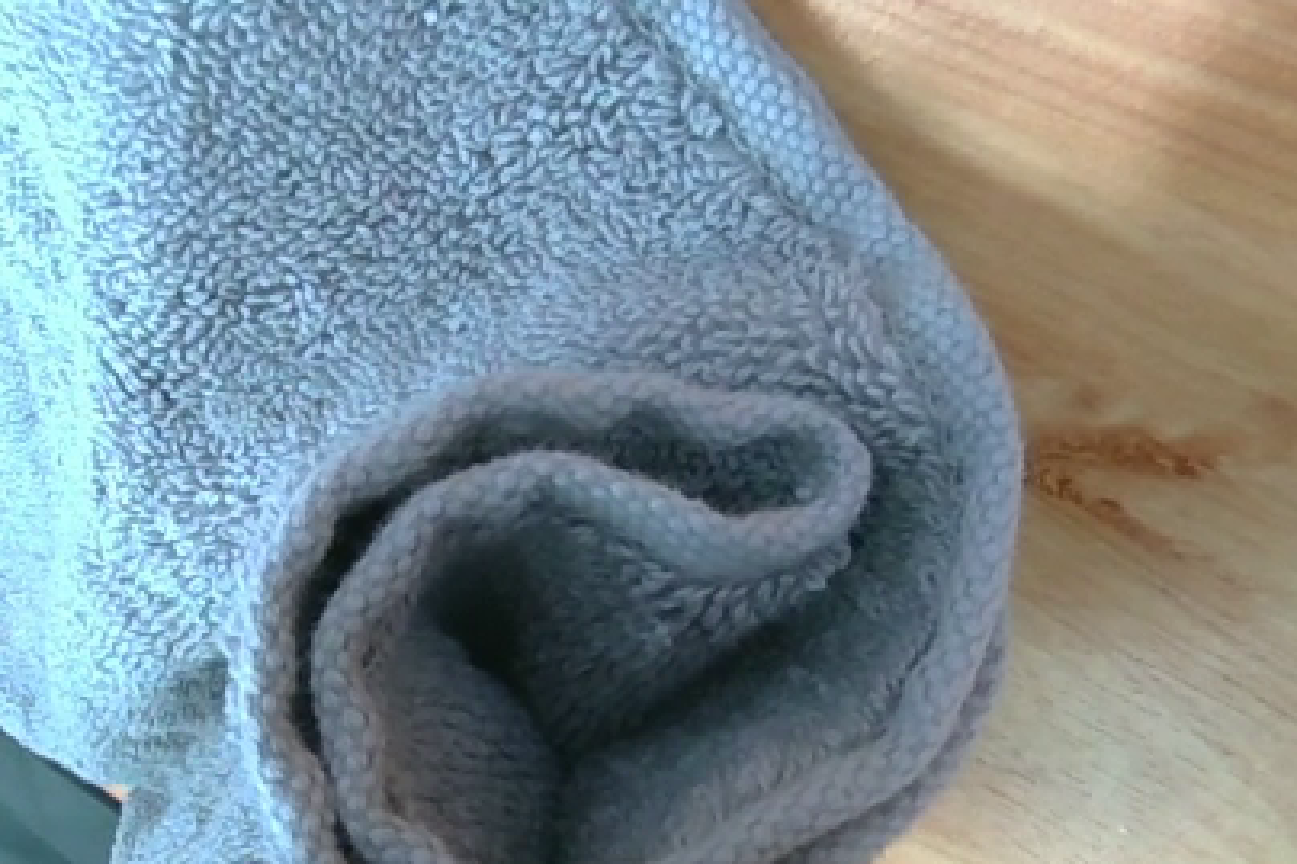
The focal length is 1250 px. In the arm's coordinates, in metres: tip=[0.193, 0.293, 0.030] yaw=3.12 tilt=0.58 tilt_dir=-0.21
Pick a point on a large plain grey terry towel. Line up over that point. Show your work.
Large plain grey terry towel: pixel (309, 309)
Going straight down, the gripper lands at: (634, 699)
Error right in the image ~ -0.028 m
Error up in the image ~ 0.055 m
Image right, in the arm's axes = (cos(yaw), sin(yaw)) = (cos(3.12), sin(3.12)) = (-1.000, 0.022)
Image up, in the arm's axes = (-sin(yaw), cos(yaw)) = (-0.022, -1.000)
Move = error right * image right + error up * image up = -0.028 * (-1.000, 0.022) + 0.055 * (-0.022, -1.000) = (0.027, -0.056) m
New position = tip + move = (0.193, 0.293) + (0.027, -0.056) = (0.220, 0.237) m
Length of the move = sqrt(0.027**2 + (-0.056)**2) = 0.062 m
Lined up before the move (within 0.02 m)? 0.062 >= 0.02, so no
